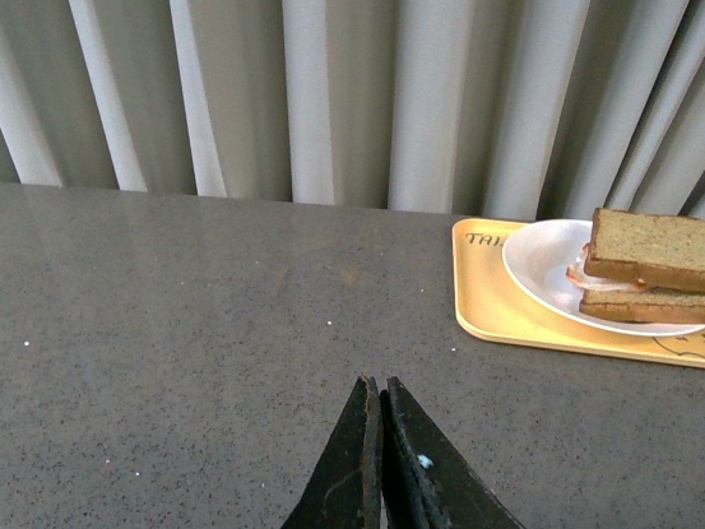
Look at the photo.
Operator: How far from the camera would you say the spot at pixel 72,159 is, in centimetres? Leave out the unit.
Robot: 72.3
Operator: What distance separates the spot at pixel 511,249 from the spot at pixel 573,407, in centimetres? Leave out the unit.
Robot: 20.0
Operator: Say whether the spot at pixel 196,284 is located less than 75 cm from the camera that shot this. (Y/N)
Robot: Y
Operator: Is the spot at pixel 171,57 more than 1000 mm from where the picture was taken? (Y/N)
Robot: N
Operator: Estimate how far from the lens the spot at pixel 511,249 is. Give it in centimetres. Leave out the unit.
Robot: 55.0
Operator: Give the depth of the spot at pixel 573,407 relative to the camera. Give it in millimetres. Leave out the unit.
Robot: 395
